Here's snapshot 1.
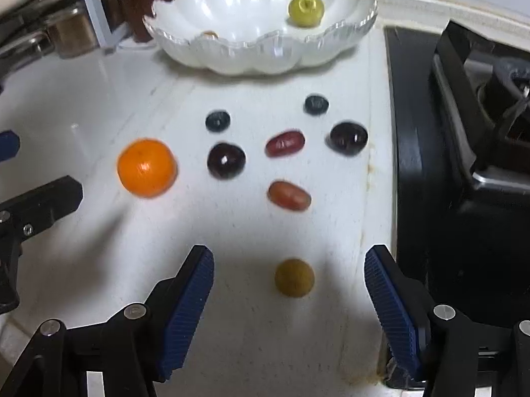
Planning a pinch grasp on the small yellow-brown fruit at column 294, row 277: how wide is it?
~2.2 cm
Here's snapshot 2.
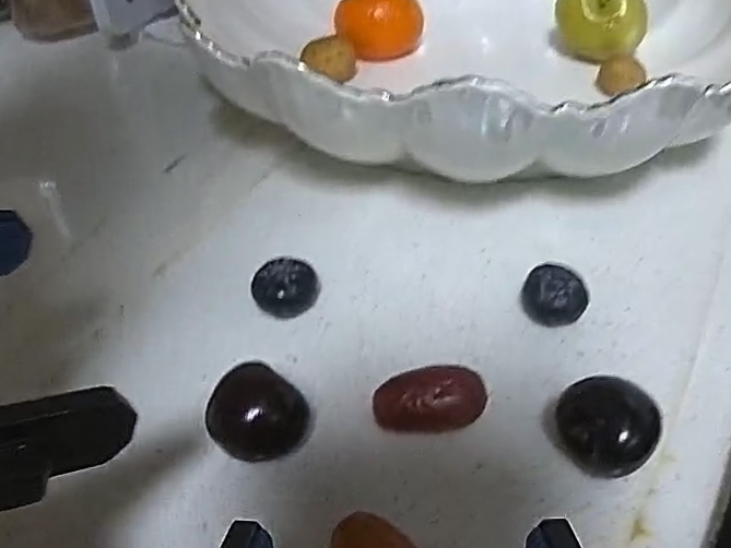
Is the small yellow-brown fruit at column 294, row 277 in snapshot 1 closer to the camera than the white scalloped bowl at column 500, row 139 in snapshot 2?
yes
